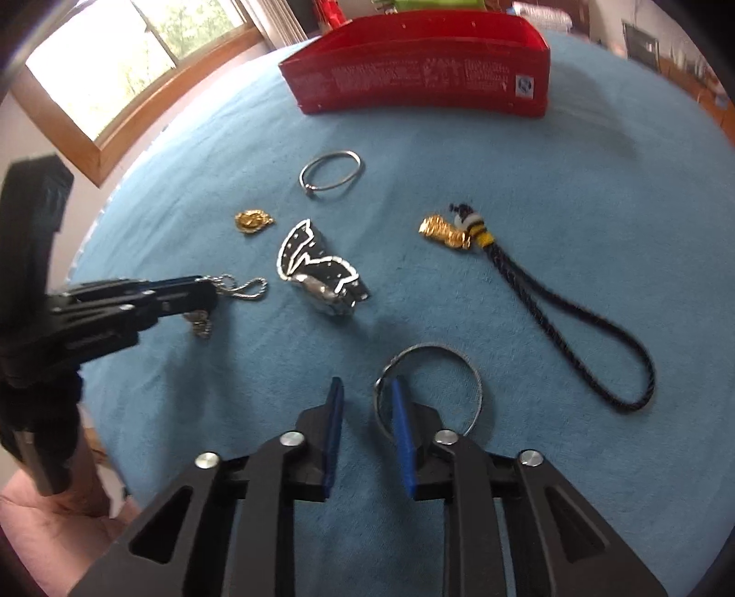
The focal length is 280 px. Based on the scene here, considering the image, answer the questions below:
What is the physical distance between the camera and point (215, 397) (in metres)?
0.15

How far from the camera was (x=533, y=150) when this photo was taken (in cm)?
15.2

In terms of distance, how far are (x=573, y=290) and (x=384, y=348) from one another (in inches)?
4.02

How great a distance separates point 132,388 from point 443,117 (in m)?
0.35

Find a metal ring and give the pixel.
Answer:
(459, 356)

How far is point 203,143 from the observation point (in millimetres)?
315

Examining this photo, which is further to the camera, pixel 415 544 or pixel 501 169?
pixel 501 169

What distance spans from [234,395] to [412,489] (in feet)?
0.40

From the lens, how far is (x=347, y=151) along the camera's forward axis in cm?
19.3

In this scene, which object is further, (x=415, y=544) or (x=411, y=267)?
(x=411, y=267)

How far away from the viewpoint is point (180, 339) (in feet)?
0.58

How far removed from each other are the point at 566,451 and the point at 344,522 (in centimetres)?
10.8

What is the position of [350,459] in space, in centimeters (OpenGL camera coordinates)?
(-0.8, -6.8, -11.9)

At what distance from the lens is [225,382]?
0.498 feet

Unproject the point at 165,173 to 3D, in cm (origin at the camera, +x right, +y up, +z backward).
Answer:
(-32.0, 22.2, -32.3)

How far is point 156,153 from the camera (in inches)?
16.41

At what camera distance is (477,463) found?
0.07m

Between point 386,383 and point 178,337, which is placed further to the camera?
point 178,337
